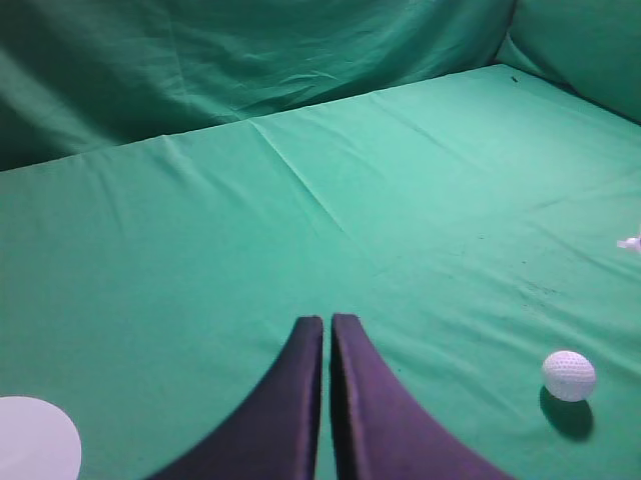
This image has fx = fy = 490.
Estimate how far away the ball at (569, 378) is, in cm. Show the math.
Real size: about 4.0 cm
Opposite edges: (569, 351), (569, 401)
Apparent size = 401 - 351 = 50 px
Distance from the camera = focal length * real size / apparent size = 490 * 4.0 / 50 = 39.2 cm
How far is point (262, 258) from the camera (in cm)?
53.0
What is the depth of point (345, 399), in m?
0.083
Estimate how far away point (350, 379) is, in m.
0.087
